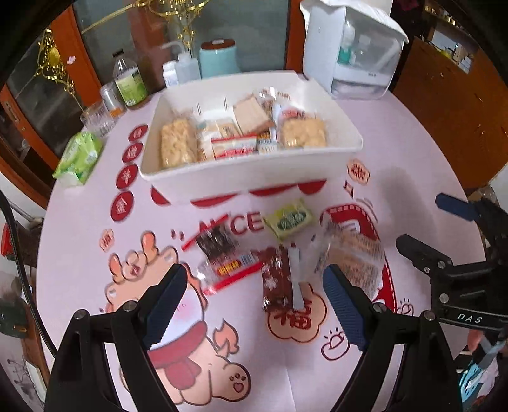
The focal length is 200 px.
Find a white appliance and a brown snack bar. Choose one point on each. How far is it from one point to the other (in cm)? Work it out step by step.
White appliance: at (344, 67), depth ≈ 32.3 cm
Brown snack bar: at (277, 288), depth ≈ 22.7 cm
Gap in the image plane ≈ 47.4 cm
Depth gap = 32.3 - 22.7 = 9.6 cm
Total distance = √(gap in the image plane² + depth gap²) = √(47.4² + 9.6²) = 48.4 cm
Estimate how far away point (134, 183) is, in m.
0.316
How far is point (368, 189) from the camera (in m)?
0.305
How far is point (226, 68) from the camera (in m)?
0.384
